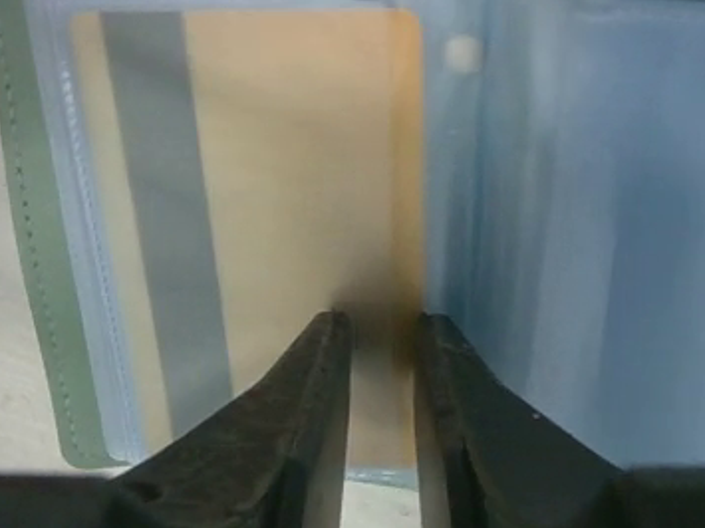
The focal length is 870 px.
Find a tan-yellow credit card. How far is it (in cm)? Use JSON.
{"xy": [247, 104], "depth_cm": 14.7}
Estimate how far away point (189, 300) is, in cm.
16.4
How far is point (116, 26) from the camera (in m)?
0.14
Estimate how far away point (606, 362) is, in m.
0.15
